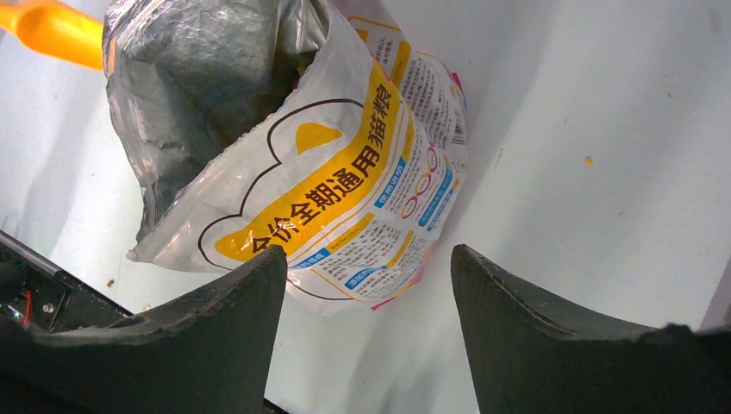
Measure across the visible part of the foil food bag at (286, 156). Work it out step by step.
Real size ≈ 25.2 cm
Edge pixels: (128, 156), (466, 156)
Size in pixels = 466 - 128 = 338 px
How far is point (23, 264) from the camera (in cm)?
57.5
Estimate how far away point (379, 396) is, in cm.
43.7
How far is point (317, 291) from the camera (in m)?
0.285
